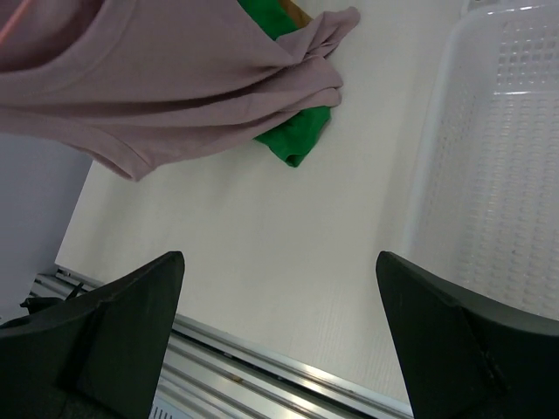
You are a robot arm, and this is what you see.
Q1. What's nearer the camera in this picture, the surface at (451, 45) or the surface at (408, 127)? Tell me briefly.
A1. the surface at (451, 45)

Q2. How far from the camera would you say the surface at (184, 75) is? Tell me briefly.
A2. Roughly 39.8 cm.

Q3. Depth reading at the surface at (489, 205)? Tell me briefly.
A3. Its depth is about 38.3 cm.

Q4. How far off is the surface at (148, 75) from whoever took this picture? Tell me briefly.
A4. I'd estimate 36.4 cm.

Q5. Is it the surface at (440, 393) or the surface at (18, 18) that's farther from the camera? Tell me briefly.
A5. The surface at (18, 18), it's more distant.

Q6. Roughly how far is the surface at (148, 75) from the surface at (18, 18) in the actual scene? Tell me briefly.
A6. Roughly 11.6 cm in a straight line.

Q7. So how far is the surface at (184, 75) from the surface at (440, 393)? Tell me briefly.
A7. Roughly 40.4 cm.

